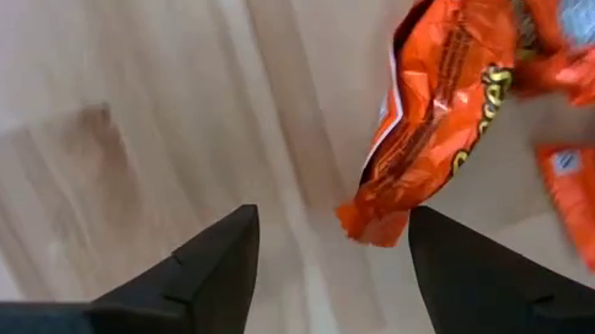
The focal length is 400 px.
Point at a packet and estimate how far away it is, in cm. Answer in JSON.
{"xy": [454, 37], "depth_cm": 9.5}
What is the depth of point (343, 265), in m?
0.128
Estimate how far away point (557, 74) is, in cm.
10.1
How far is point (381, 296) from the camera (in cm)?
13.3
